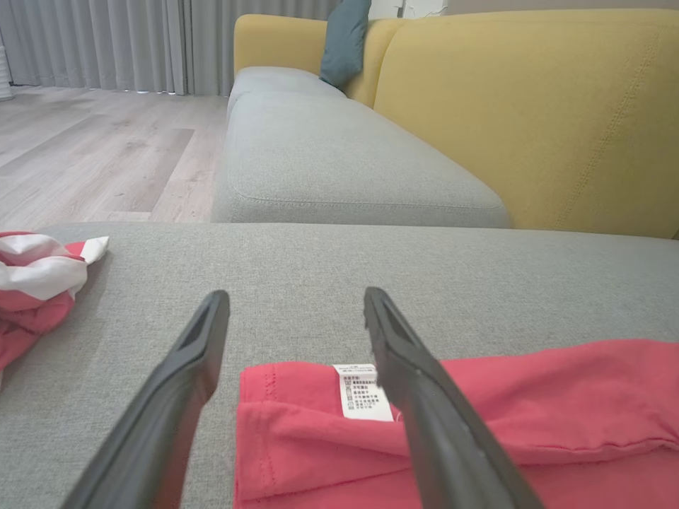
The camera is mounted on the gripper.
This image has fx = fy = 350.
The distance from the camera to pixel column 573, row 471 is 19.6 cm.
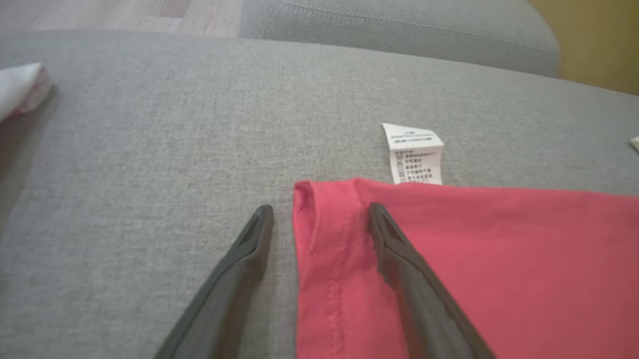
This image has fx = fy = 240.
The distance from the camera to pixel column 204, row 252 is 9.2 cm.
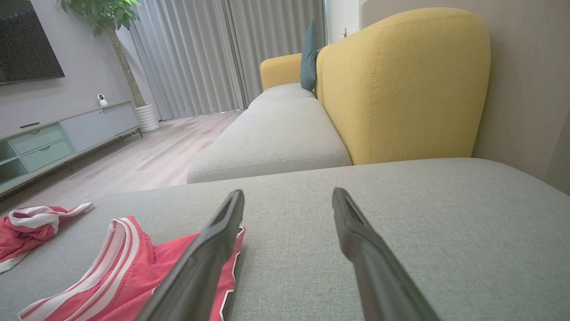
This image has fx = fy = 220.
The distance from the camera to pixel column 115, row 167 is 200.2 cm.
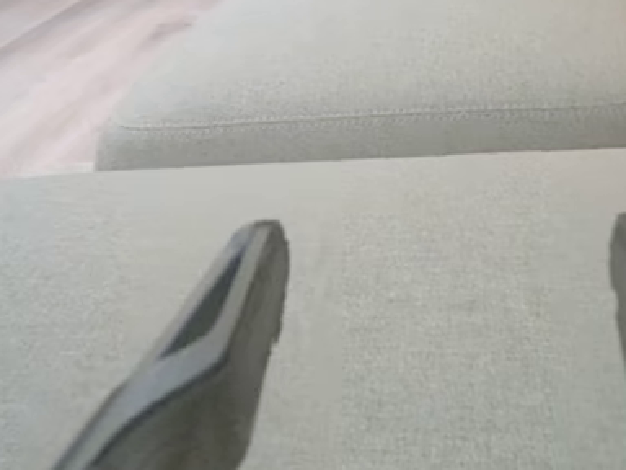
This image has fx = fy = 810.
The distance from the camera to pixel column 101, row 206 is 52.0 cm.
